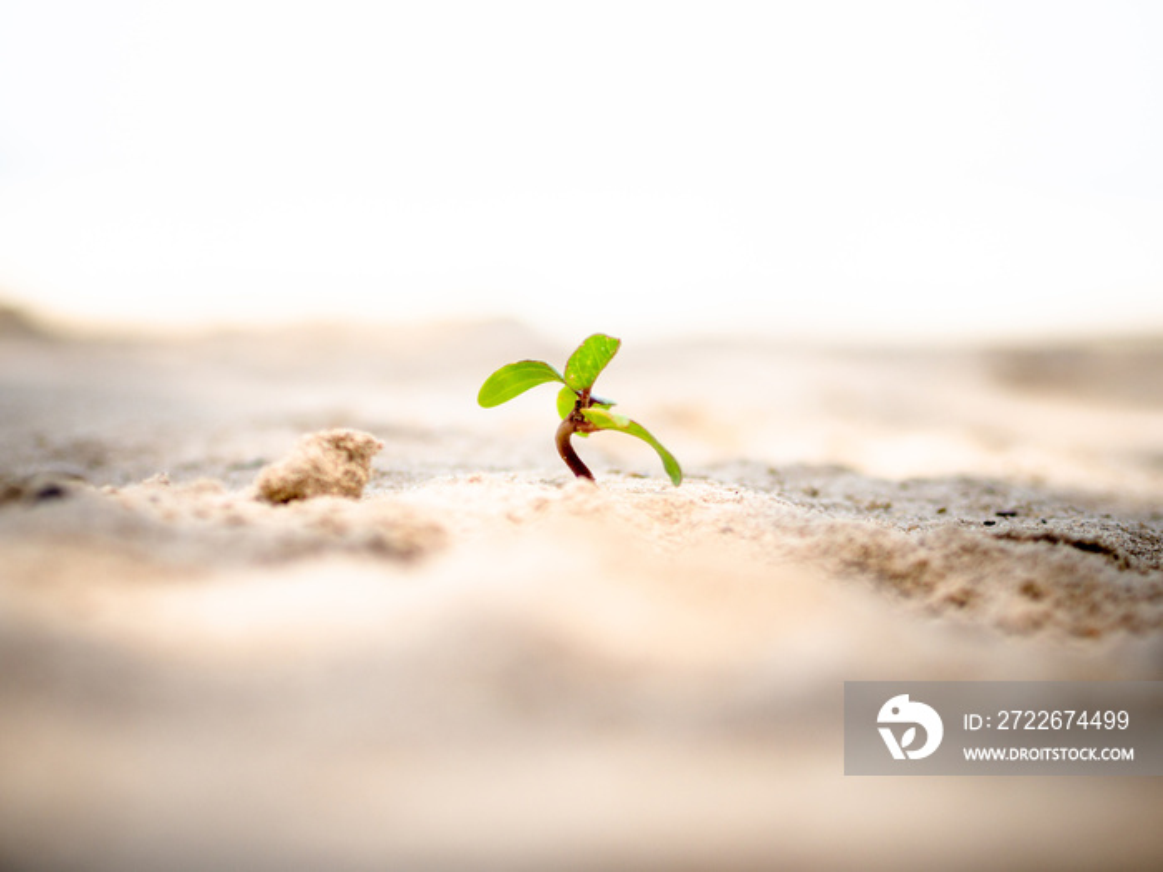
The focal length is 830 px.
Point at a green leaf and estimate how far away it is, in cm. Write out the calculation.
Location: (638, 432)
Endpoints: (583, 409), (682, 470)
Apparent size = √((682 − 583)² + (470 − 409)²) = 116 px
Physical size ≈ 1.6 cm
Depth = focal length × physical size / apparent size = 830 × 1.6 / 116 = 11.4 cm
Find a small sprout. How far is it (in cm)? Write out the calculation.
Location: (575, 401)
Endpoints: (509, 364), (682, 470)
Apparent size = √((682 − 509)² + (470 − 364)²) = 203 px
Physical size ≈ 2.9 cm
Depth = focal length × physical size / apparent size = 830 × 2.9 / 203 = 11.9 cm
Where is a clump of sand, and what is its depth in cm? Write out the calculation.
Location: (321, 467)
Endpoints: (256, 489), (382, 445)
Apparent size = √((382 − 256)² + (489 − 445)²) = 133 px
Physical size ≈ 2.0 cm
Depth = focal length × physical size / apparent size = 830 × 2.0 / 133 = 12.5 cm
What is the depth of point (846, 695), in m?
0.07
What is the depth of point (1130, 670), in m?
0.08
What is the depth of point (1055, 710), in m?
0.08
